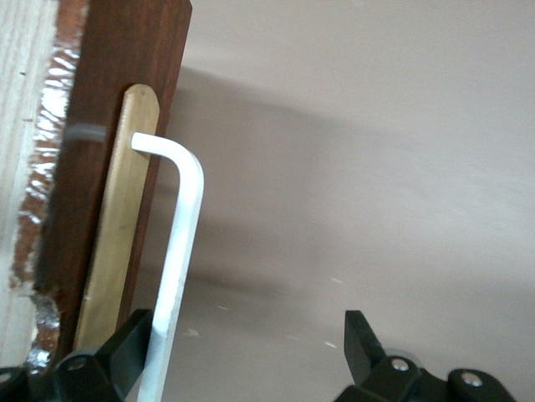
Lateral offset direction of the drawer at pixel [109, 167] relative to the TCP: left or right?
Answer:
left
Homework: in the wrist camera image, how far above or below the gripper axis is the drawer at pixel [109, 167]?
Answer:
up: 3.1 inches
